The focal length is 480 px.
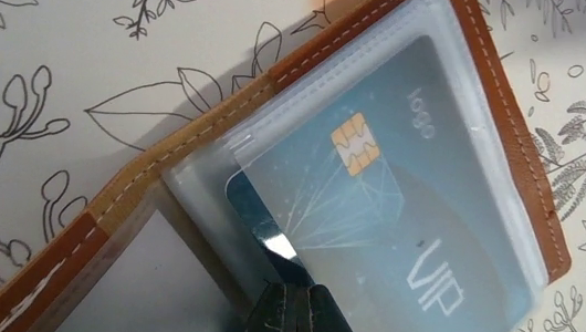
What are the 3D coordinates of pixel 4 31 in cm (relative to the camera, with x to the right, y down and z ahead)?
(-4.4, -2.1, 7.2)

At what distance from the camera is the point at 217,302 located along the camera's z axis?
9.4 cm

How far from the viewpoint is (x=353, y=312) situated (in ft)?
0.346

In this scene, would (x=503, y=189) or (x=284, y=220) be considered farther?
(x=503, y=189)

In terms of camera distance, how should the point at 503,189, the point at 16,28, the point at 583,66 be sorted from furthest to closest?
1. the point at 583,66
2. the point at 503,189
3. the point at 16,28

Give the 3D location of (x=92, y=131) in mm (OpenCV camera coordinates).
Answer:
(-34, -6, 81)

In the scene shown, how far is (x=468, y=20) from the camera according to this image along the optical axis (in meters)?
0.117

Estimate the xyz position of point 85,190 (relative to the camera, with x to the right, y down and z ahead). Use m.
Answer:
(-0.036, 0.004, 0.082)

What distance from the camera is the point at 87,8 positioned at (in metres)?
0.077

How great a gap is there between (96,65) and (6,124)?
0.66 inches

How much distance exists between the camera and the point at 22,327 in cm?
8.0

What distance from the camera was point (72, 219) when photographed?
8.2cm

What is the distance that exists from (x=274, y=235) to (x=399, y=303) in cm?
3.9

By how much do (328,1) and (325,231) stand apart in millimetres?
48

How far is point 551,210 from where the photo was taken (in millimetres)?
153

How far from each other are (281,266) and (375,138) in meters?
0.032

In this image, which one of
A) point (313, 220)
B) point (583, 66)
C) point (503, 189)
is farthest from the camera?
point (583, 66)

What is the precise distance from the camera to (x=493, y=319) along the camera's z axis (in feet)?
0.428

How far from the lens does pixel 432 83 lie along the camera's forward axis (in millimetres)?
103

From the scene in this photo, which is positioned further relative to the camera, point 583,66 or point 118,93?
point 583,66

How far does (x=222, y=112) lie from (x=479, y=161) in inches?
2.50

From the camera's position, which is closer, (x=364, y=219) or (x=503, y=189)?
(x=364, y=219)
